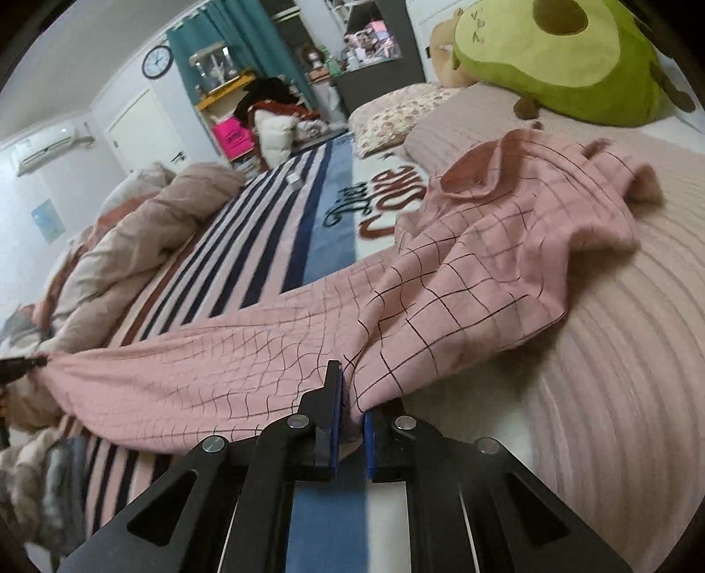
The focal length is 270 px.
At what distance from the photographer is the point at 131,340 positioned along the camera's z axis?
42.6cm

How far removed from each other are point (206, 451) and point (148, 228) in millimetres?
780

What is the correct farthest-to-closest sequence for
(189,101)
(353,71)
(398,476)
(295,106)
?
(189,101)
(295,106)
(353,71)
(398,476)

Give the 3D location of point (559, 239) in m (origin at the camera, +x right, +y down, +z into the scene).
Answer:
(0.095, -0.027, 0.091)

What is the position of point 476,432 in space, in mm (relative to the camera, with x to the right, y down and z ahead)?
(71, 72, 123)

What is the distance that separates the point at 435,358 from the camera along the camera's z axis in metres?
0.10

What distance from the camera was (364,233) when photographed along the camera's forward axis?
1.094ft

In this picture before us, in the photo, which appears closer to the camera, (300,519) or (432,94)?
(300,519)

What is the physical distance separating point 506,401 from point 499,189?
13.0 cm

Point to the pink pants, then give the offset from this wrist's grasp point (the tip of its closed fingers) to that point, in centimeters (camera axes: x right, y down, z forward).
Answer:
[309, 335], offset (-3.0, -0.9, 7.6)

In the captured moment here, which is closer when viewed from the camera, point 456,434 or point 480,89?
point 456,434

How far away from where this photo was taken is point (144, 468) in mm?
180

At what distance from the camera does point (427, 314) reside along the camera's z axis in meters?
0.11

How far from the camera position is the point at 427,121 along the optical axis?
367 mm

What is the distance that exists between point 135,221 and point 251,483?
818 millimetres

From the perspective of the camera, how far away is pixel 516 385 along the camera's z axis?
0.13 metres

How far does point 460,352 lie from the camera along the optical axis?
9.9 cm

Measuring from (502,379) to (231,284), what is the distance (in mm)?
382
